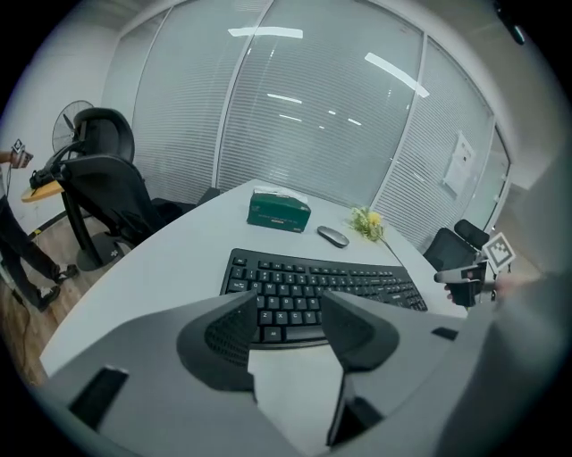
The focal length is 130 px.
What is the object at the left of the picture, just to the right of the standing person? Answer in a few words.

A black office chair

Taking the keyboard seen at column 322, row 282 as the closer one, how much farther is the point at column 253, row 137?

The gap is 52.6 centimeters.

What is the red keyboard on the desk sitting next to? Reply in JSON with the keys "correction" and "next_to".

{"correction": "The keyboard is black, not red.", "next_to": "a computer mouse"}

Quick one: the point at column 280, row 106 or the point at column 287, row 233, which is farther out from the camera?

I'd go with the point at column 280, row 106.

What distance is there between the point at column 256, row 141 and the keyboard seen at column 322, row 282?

Looks like 85.4 centimeters.

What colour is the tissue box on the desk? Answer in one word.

Green

